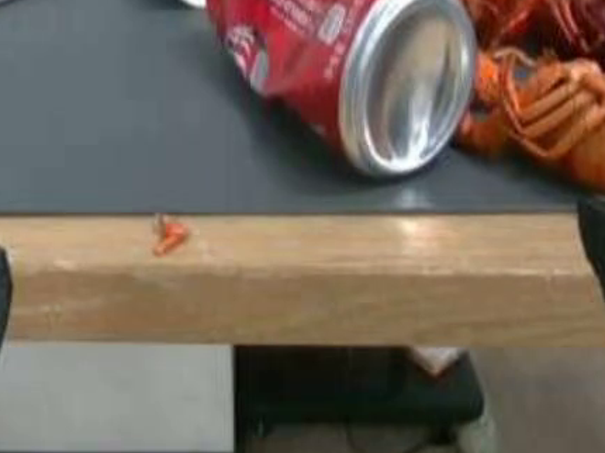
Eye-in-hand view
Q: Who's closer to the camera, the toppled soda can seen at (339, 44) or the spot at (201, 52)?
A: The toppled soda can seen at (339, 44) sits closer.
